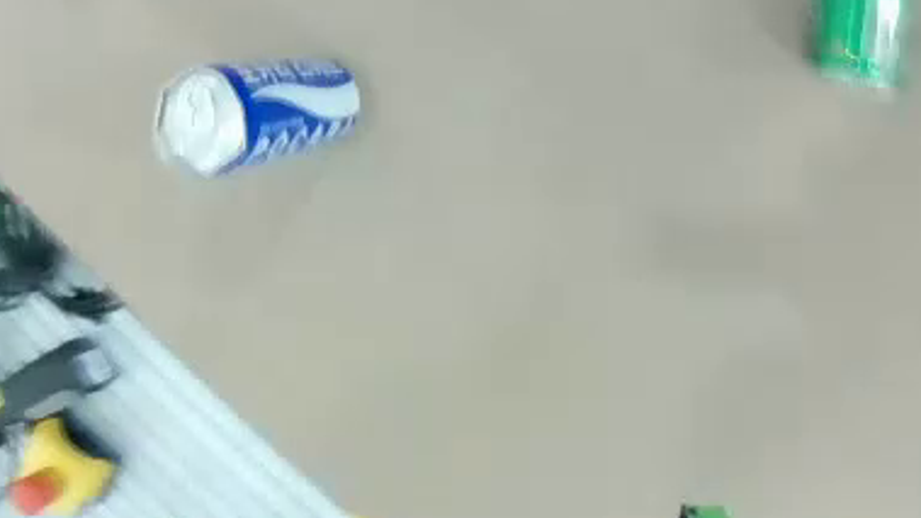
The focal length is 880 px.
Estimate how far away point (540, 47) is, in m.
0.450
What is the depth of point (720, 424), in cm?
46.5
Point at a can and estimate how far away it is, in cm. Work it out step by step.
Position in the image: (224, 120)
Edges: (243, 64), (267, 158)
Apparent size = sqrt((267 - 243)**2 + (158 - 64)**2) = 97 px
Real size ~ 4.9 cm
Distance = focal length * real size / apparent size = 880 * 4.9 / 97 = 44.5 cm
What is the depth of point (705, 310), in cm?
45.3
